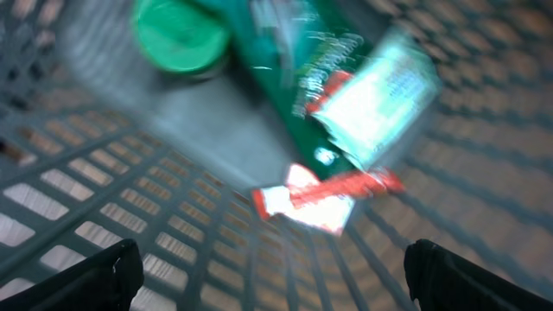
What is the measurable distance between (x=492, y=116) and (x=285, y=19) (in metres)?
0.198

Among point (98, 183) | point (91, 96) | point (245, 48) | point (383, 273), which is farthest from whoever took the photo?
point (91, 96)

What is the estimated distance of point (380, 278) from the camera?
0.241 meters

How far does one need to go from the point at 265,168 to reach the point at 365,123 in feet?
0.374

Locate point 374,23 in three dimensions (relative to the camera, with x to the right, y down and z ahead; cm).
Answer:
(9.7, -13.2, 27.8)

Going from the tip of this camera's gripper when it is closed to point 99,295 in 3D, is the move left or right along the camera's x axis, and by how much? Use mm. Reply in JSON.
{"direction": "left", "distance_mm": 47}

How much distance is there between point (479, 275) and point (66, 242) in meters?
0.162

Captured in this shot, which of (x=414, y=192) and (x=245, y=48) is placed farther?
(x=414, y=192)

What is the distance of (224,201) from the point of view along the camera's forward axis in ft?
0.849

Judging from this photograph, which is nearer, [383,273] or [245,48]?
[245,48]

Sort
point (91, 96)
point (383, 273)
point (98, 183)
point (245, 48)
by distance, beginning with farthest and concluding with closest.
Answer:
1. point (91, 96)
2. point (383, 273)
3. point (245, 48)
4. point (98, 183)

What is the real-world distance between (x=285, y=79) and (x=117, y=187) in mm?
152

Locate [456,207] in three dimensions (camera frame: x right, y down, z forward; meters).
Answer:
(0.146, 0.042, 0.226)

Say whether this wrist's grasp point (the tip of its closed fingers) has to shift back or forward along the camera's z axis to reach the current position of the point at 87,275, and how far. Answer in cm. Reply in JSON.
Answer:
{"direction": "back", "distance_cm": 2.6}

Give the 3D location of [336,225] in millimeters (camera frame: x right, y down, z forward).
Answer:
(63, 74, 299)

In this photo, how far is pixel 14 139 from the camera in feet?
0.538

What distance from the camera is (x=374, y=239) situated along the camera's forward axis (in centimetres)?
27.7

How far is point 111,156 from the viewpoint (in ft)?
0.683

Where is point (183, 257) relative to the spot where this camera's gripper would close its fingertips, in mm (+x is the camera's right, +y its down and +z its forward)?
(-56, 27, 74)

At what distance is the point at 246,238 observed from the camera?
231 mm

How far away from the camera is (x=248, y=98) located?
293 mm

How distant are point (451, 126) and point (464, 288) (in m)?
0.249

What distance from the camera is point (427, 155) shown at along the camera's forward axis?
0.934ft

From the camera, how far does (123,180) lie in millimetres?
194

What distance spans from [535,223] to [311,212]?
172 mm

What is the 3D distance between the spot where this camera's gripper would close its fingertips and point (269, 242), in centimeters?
15.8
